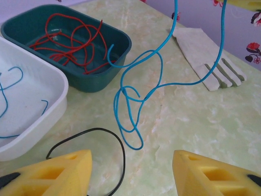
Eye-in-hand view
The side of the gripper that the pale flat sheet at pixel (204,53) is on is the right.
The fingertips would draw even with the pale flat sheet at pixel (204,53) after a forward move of 39.8 cm.
